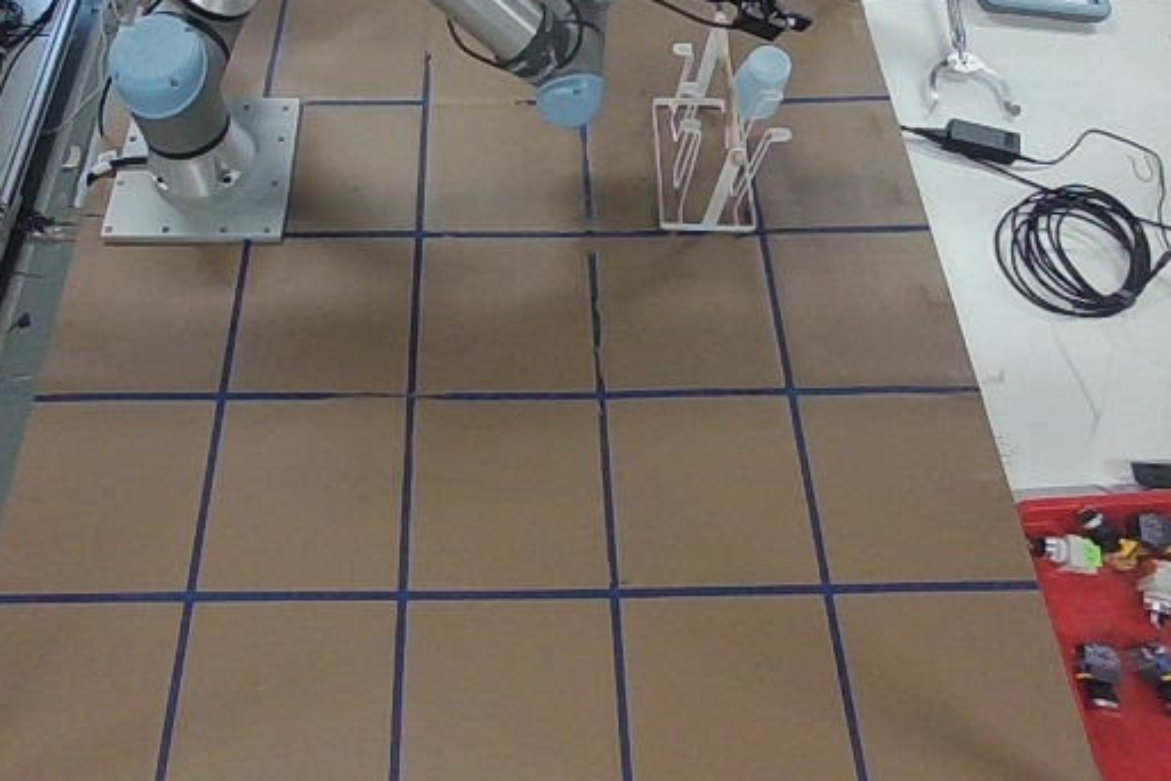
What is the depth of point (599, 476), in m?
1.009
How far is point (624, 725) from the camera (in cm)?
88.0
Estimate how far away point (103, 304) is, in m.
1.127
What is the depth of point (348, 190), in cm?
122.1
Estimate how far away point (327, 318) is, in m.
1.117
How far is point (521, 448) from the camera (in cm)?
102.7
